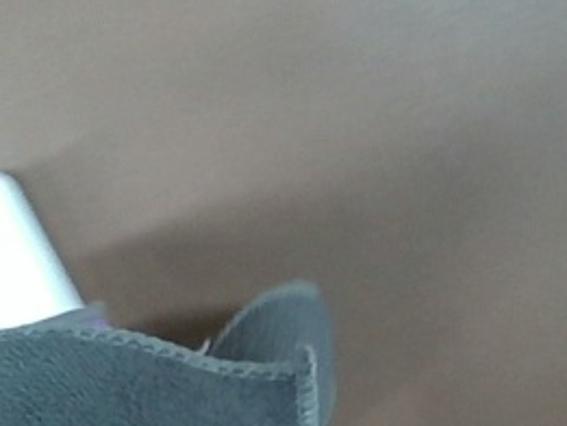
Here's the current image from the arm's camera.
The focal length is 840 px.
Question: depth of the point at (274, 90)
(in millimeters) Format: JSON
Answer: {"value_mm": 376}

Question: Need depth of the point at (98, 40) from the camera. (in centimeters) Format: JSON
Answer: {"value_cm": 35.9}

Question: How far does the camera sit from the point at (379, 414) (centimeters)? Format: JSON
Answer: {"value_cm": 39.5}

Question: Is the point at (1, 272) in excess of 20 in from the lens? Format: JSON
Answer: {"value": false}

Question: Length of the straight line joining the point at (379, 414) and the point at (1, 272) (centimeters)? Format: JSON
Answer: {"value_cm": 18.4}

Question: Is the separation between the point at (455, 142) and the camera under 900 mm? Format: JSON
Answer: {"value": true}

